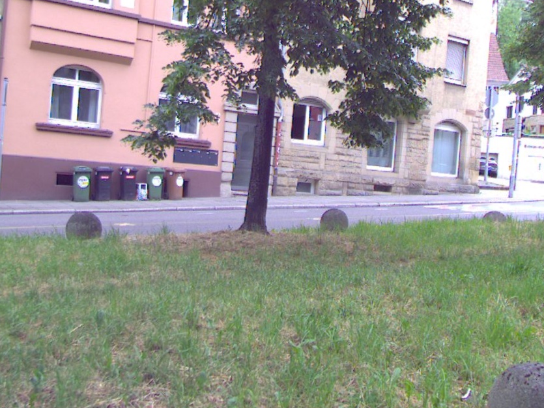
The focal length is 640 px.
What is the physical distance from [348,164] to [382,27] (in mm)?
14698

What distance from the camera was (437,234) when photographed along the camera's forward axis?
30.6 ft

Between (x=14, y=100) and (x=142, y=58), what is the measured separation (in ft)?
12.7

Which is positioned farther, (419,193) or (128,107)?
(419,193)

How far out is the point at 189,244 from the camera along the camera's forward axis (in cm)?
731

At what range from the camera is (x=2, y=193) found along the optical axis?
54.6ft

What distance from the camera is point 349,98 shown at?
371 inches

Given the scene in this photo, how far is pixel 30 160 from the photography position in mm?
16937

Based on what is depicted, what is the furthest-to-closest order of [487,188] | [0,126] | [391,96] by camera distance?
[487,188]
[0,126]
[391,96]

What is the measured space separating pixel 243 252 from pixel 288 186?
1482 cm

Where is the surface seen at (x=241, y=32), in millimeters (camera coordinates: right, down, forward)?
(-351, -1842, 7055)

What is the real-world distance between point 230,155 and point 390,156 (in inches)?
276

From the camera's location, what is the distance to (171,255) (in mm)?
6540

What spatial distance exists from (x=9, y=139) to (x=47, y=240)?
10.3m

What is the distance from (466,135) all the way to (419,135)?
2.63 m

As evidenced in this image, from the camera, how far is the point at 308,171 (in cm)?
2219

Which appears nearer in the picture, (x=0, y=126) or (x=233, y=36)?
(x=233, y=36)

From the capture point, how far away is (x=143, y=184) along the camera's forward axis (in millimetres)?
18301

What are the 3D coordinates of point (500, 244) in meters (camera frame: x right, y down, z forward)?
(3.15, 0.52, 9.12)

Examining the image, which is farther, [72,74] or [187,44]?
[72,74]

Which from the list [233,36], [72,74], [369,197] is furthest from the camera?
[369,197]

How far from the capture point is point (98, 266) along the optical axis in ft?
20.0

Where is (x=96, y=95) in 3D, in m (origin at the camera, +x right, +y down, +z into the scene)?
(-5.08, -3.00, 18.10)
